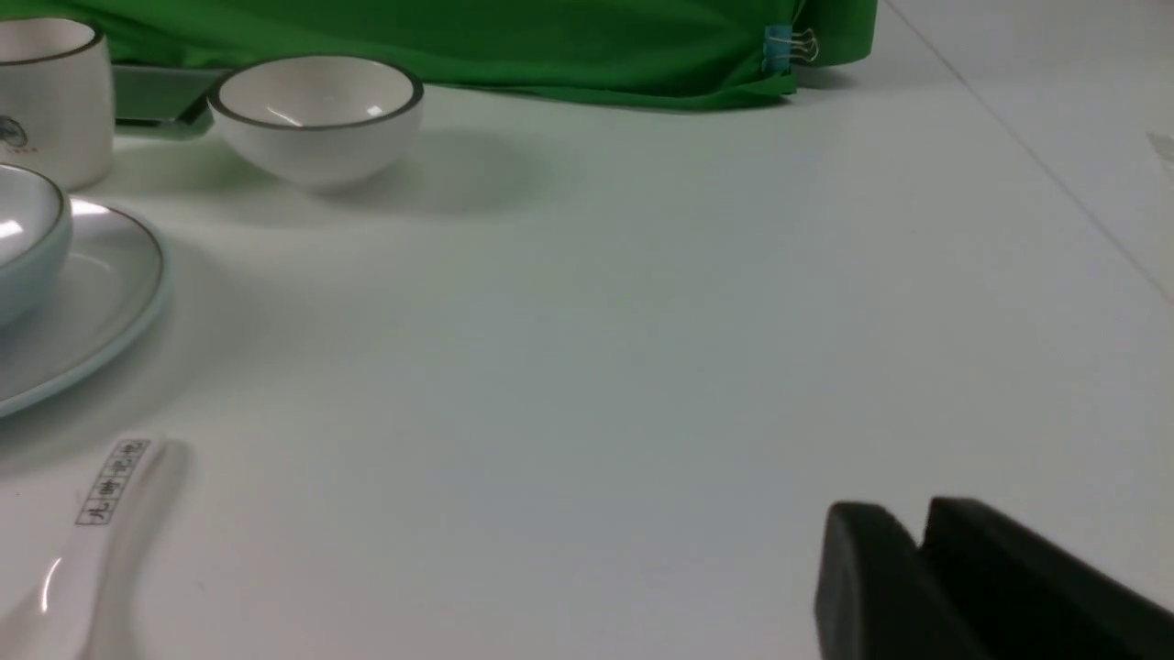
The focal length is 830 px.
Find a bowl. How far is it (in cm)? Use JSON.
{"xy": [299, 94], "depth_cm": 49.5}
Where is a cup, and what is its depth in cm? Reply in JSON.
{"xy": [55, 53], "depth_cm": 45.0}
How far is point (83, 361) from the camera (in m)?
0.33
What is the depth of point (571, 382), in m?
0.36
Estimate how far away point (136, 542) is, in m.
0.28
